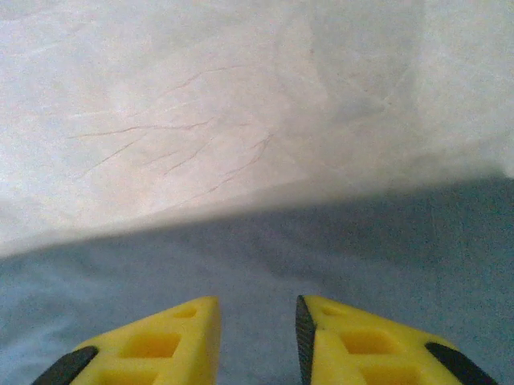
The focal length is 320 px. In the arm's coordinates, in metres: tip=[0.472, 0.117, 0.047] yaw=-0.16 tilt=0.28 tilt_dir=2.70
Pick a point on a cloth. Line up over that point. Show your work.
Cloth: pixel (321, 249)
Spot straight below the gripper: (280, 254)
Offset right in the picture ≈ 0.015 m
Offset up in the picture ≈ 0.006 m
Picture right, in the arm's axes = (cos(yaw), sin(yaw)) = (cos(-0.16), sin(-0.16)) = (0.987, -0.159)
Picture up, in the arm's axes = (-sin(yaw), cos(yaw)) = (0.159, 0.987)
Move = offset right · picture right + offset up · picture up = 0.015 · (0.987, -0.159) + 0.006 · (0.159, 0.987) = (0.016, 0.004) m
Target = tip + move = (0.472, 0.117) + (0.016, 0.004) = (0.488, 0.121) m
Distance to move = √(0.016² + 0.004²) = 0.016 m
Lined up already (within 0.02 m)? 0.016 < 0.02, so yes
